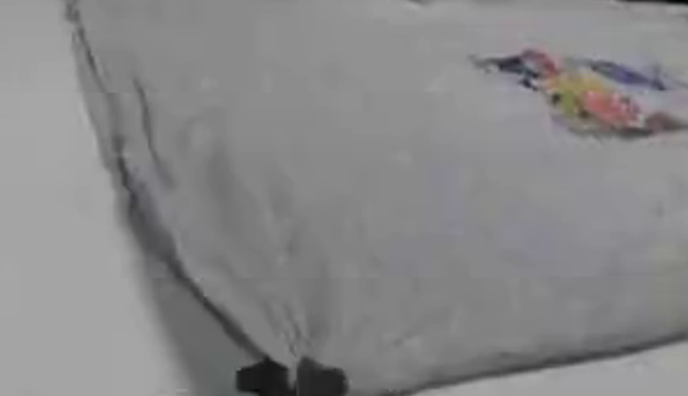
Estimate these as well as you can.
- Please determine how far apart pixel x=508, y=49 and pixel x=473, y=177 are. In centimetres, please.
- 19.2 cm.
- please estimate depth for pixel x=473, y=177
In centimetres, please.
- 34.0 cm.
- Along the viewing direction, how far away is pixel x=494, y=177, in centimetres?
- 34.3 cm.
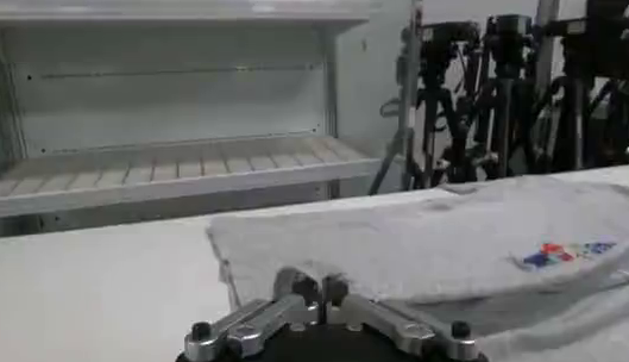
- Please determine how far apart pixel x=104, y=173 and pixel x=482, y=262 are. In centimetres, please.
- 85.9 cm.
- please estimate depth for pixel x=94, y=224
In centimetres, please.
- 112.6 cm.
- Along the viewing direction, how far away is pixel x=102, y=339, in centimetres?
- 27.5 cm.
